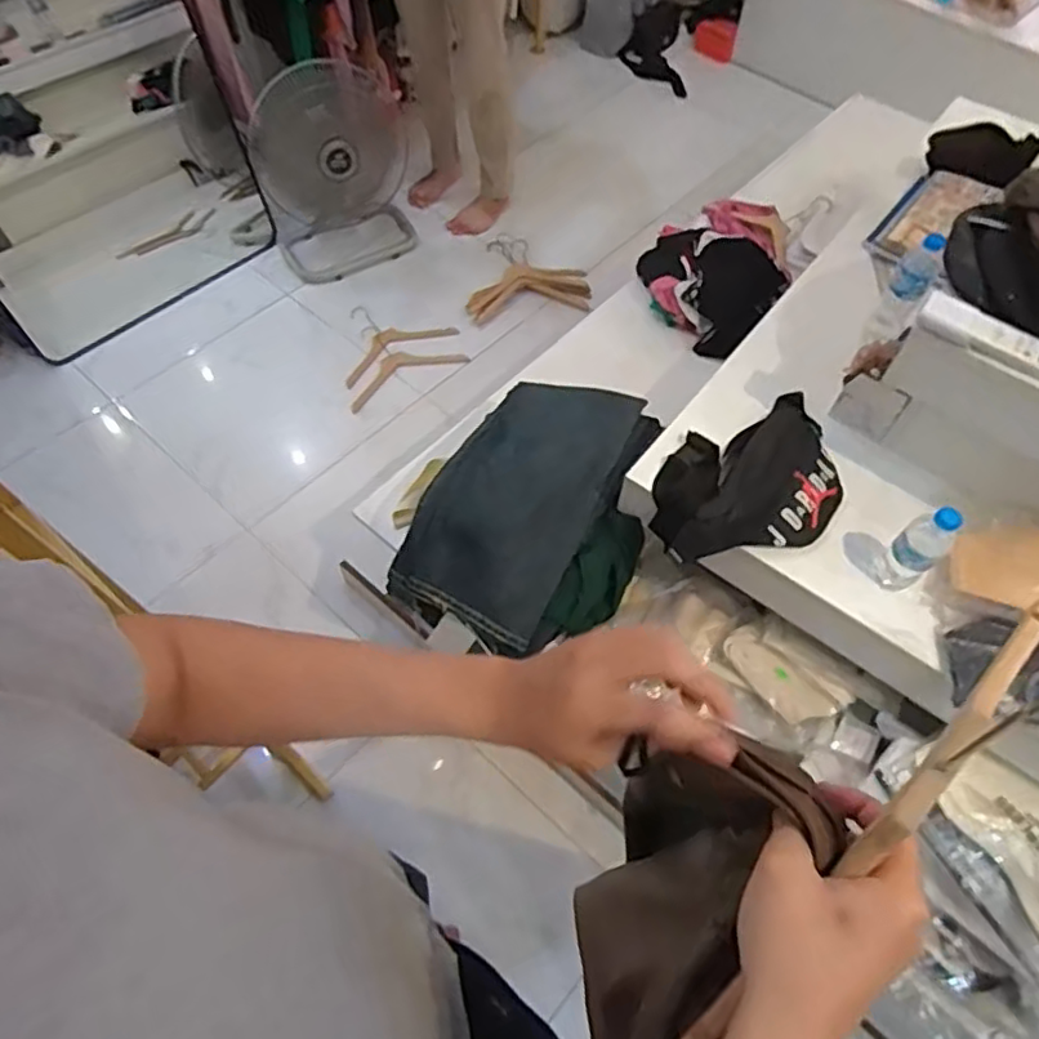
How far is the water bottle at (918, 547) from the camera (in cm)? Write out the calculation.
Opposite edges: (878, 583), (959, 511)
True size ≈ 14.9 cm
Size in pixels = √((959 − 878)² + (583 − 511)²) = 108 px
Focal length ≈ 720 px
Distance from the camera = focal length × true size ÷ size in pixels = 720 × 14.9 ÷ 108 = 99.3 cm
